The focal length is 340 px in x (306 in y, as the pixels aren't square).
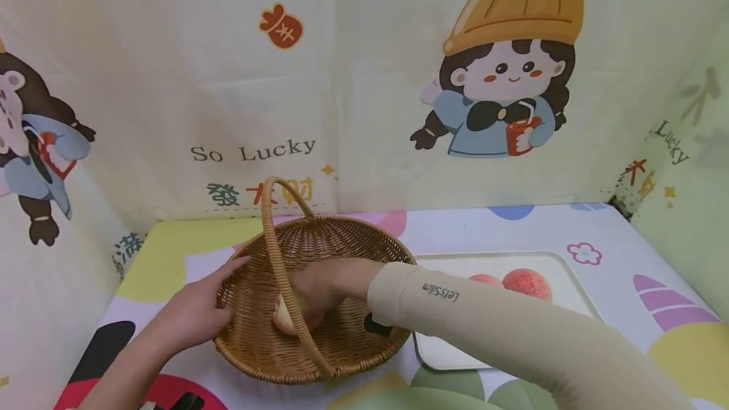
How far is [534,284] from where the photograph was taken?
52.1 cm

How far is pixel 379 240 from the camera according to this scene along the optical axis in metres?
0.556

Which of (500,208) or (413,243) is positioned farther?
(500,208)

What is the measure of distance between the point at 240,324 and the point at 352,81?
1.449 feet

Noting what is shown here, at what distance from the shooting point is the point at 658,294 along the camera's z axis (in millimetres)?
588

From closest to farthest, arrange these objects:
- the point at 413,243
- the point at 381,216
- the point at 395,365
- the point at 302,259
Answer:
the point at 395,365, the point at 302,259, the point at 413,243, the point at 381,216

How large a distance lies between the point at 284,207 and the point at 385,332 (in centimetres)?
37.4

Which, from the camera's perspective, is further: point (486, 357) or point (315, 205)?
point (315, 205)

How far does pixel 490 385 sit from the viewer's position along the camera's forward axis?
0.482 metres

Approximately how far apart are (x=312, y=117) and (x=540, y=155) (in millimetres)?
449

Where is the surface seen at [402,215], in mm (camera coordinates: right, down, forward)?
(81, 25, 729)

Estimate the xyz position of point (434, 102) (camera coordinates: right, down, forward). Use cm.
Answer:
(11.9, -19.3, 57.2)

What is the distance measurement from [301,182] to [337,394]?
15.44 inches

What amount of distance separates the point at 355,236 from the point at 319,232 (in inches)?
2.41

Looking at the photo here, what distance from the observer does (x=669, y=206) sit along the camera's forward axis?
623 mm

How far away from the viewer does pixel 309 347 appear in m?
0.318

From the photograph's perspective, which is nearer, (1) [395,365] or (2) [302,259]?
(1) [395,365]

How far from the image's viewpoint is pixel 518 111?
0.583 metres

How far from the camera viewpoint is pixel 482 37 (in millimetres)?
500

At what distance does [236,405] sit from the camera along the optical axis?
1.507 feet

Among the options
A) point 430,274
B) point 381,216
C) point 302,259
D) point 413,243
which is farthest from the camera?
point 381,216

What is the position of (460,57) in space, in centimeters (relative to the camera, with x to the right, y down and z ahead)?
(15.0, -25.7, 52.5)

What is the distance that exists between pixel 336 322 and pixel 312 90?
0.413 m
